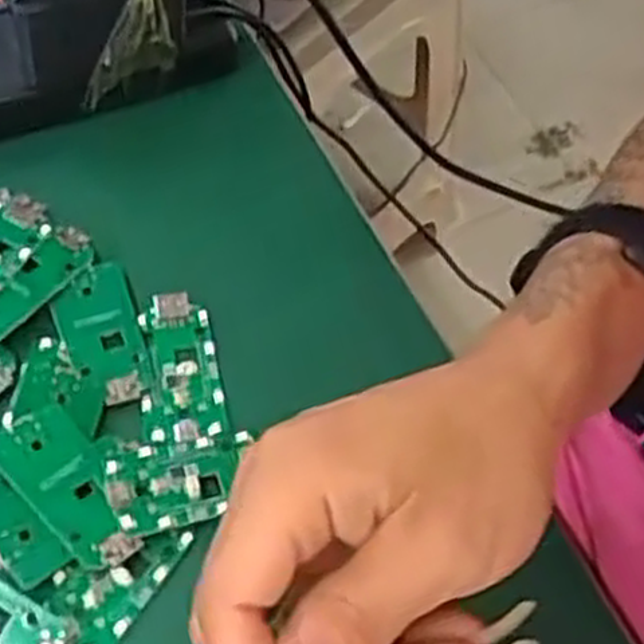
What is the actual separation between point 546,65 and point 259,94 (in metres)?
1.108

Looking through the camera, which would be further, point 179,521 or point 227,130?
point 227,130

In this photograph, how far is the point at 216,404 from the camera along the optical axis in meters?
0.415

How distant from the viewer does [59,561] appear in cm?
36.8

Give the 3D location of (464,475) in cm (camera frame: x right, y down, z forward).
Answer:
(3.7, 4.0, 28.8)

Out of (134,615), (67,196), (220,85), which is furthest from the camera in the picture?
(220,85)

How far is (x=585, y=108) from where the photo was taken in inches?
58.38

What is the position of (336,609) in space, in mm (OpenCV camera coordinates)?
(3, 73, 276)

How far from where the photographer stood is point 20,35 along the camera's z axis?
43.6 centimetres

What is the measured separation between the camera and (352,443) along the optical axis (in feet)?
0.934

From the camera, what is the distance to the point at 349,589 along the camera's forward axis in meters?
0.278

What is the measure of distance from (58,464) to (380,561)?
0.494 ft

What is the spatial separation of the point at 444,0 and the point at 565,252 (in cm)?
72.4

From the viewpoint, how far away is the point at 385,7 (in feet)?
3.073

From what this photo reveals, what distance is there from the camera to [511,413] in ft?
0.983

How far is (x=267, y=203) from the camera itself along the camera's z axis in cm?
48.4

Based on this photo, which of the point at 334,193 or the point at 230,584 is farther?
the point at 334,193

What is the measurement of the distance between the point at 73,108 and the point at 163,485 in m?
0.189

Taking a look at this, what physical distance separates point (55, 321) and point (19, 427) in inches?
2.07

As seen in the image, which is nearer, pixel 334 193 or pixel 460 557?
pixel 460 557

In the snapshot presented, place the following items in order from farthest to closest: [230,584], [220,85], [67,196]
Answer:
[220,85], [67,196], [230,584]

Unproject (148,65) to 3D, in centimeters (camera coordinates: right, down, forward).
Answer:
(-8.0, -11.8, 47.9)

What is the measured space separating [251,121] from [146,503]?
0.201 m
